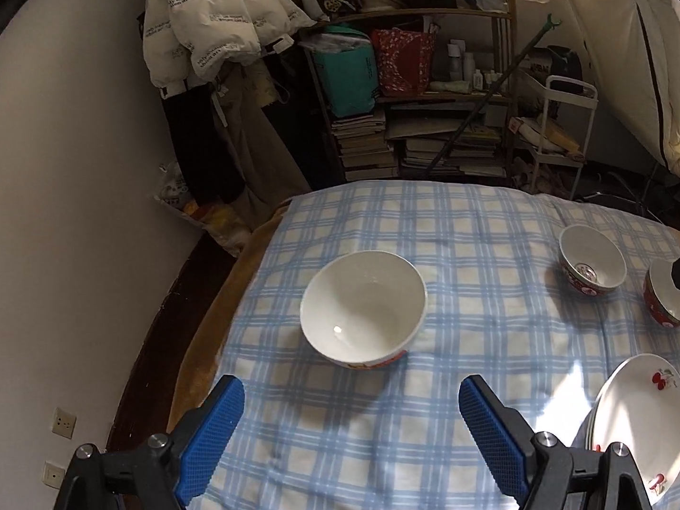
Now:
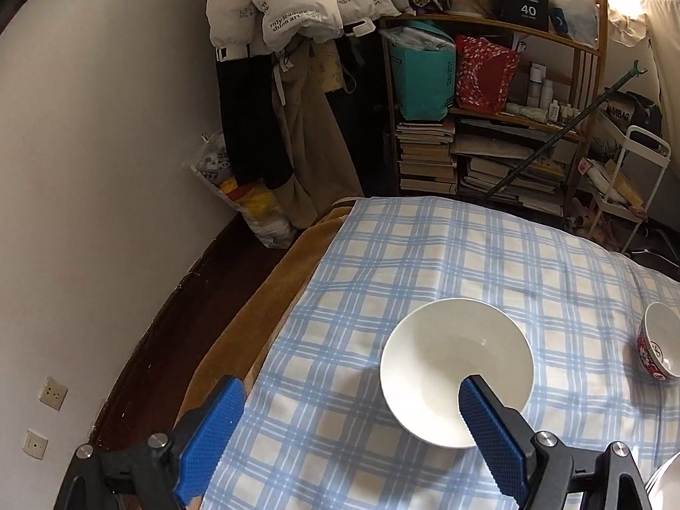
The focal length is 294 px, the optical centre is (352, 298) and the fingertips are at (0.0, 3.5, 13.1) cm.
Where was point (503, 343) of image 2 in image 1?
[405, 281]
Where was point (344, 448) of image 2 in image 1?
[290, 389]
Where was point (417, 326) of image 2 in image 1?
[332, 282]
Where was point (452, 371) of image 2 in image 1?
[371, 313]
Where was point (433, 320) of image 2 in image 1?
[343, 274]
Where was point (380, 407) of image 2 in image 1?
[315, 351]
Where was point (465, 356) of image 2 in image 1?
[379, 299]
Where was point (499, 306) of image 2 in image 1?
[411, 257]
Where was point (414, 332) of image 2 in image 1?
[331, 287]
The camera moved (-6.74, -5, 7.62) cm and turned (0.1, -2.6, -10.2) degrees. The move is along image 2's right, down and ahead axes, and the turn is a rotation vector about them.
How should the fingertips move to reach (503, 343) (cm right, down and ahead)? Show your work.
Match in image 1: (405, 281)
Lens distortion: too large to triangulate
Depth by eye ≈ 24.5 cm
Right of the camera ≈ 14.1 cm
Down from the camera ≈ 4.2 cm
Offset = (right, down, depth) - fingertips = (14.1, 4.2, 24.5) - (0.0, 3.5, 13.1) = (14.1, 0.7, 11.4) cm
Between the fingers? no
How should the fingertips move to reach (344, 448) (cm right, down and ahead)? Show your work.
Match in image 1: (290, 389)
Lens distortion: too large to triangulate
Depth by eye ≈ 25.8 cm
Right of the camera ≈ -0.8 cm
Down from the camera ≈ 14.6 cm
Offset = (right, down, depth) - fingertips = (-0.8, 14.6, 25.8) - (0.0, 3.5, 13.1) = (-0.8, 11.1, 12.7) cm
Between the fingers? no
